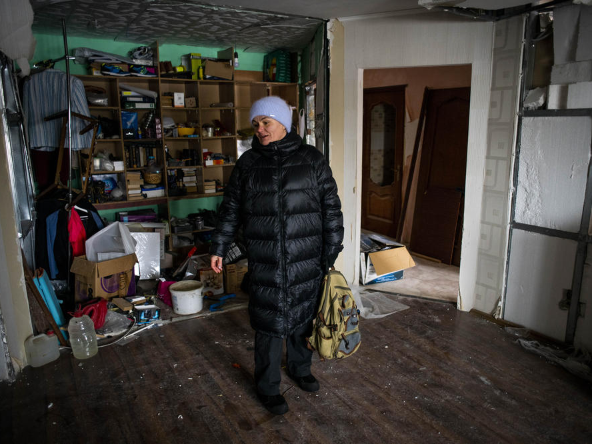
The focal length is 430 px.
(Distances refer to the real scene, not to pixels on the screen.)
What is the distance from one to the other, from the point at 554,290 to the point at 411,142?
2862 millimetres

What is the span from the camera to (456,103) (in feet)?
15.3

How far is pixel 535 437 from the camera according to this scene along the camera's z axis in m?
2.06

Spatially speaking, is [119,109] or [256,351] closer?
[256,351]

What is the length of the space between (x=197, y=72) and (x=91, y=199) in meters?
1.80

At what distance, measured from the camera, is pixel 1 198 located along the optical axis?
8.46 feet

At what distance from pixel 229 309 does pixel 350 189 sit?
1507 mm

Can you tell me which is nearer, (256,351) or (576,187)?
(256,351)

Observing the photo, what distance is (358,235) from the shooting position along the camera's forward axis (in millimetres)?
3979

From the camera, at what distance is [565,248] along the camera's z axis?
9.36 feet

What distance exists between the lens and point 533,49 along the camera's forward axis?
2.92 meters

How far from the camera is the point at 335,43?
12.4 ft

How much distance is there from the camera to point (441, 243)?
4.86 metres

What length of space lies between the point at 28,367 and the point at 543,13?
411 cm

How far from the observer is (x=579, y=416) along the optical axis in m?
2.21

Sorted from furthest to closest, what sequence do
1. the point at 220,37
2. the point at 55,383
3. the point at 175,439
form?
the point at 220,37, the point at 55,383, the point at 175,439

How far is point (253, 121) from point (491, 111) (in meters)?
2.02

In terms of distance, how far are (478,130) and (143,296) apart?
3.12m

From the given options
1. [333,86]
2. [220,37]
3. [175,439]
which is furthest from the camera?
[220,37]

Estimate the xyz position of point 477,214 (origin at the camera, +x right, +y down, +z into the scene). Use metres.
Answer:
(1.46, -0.06, 3.42)

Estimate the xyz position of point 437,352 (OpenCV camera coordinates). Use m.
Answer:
(0.96, 0.89, 2.89)

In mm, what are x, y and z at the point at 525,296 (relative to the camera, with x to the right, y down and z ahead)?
(1708, 553, 3138)

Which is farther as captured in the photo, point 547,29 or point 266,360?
point 547,29
